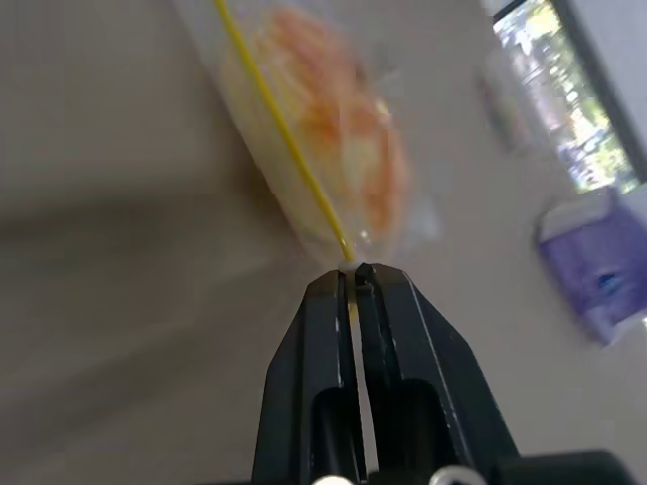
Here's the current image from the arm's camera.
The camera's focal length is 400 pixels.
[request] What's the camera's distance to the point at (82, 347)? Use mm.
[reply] Estimated at 91 mm.
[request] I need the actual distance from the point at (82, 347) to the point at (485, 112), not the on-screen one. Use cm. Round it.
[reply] Somewhere around 38 cm.
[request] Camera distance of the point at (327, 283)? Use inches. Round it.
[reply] Looks like 4 in.
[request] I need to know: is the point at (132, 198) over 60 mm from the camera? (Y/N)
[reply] Y.
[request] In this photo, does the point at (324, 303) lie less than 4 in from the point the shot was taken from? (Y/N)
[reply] Y.
